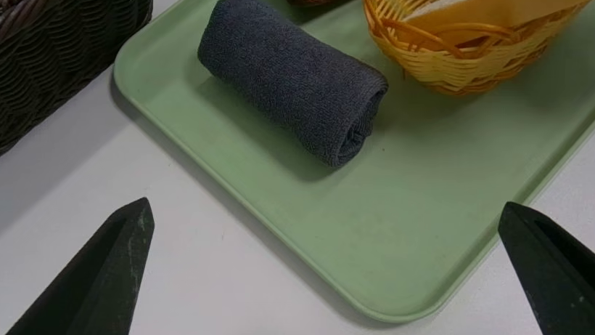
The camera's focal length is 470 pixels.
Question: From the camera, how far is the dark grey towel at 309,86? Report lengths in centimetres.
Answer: 25.6 centimetres, roughly.

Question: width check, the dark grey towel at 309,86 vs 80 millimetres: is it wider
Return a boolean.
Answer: False

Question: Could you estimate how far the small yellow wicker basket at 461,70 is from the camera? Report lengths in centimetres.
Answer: Depth: 25.7 centimetres.

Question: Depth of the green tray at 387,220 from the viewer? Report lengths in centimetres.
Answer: Somewhere near 27.6 centimetres.

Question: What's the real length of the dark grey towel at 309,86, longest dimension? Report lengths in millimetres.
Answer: About 117 millimetres.

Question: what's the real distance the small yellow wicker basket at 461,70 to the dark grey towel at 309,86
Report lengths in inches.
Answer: About 3.3 inches, straight-line.

